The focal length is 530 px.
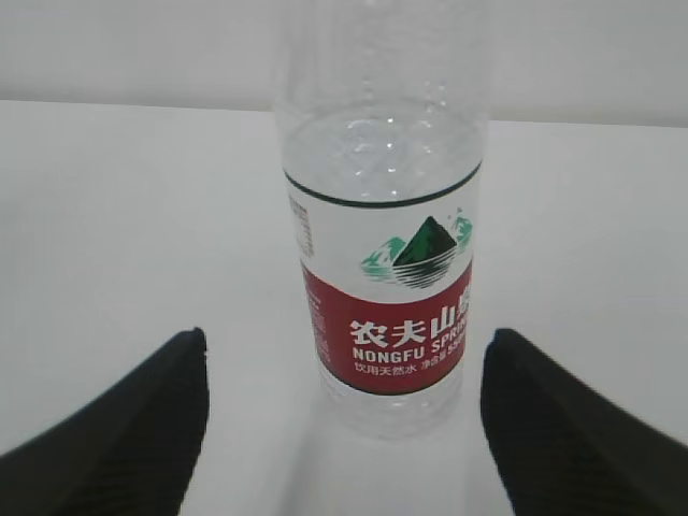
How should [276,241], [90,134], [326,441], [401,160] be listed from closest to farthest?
[401,160] < [326,441] < [276,241] < [90,134]

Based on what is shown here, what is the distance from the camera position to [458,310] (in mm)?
190

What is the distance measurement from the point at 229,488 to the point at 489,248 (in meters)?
0.191

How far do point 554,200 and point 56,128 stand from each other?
1.397 feet

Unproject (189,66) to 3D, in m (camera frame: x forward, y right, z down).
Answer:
(0.476, -0.141, -0.155)

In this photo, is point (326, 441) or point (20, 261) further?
point (20, 261)

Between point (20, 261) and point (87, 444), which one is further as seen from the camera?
point (20, 261)

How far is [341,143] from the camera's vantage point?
144 mm

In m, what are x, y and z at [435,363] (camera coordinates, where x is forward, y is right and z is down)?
(0.198, 0.034, 0.047)

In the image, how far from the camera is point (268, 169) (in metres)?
0.401

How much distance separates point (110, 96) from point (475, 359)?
43.9cm

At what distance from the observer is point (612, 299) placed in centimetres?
27.6

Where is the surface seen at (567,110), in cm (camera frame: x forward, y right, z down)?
(42.9, 17.8, -10.3)

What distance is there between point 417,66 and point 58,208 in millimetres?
293

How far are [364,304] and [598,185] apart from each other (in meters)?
0.248

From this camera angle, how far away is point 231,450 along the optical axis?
0.227 m

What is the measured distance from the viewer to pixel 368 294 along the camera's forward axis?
0.560 feet

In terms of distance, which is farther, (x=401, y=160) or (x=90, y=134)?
(x=90, y=134)

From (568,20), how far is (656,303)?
22.3 cm

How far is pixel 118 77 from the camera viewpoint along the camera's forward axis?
502 millimetres

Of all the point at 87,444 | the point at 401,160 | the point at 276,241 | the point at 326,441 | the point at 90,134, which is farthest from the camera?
the point at 90,134

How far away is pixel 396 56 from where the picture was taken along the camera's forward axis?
0.428 m

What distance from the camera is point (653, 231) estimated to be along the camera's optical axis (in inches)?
12.38
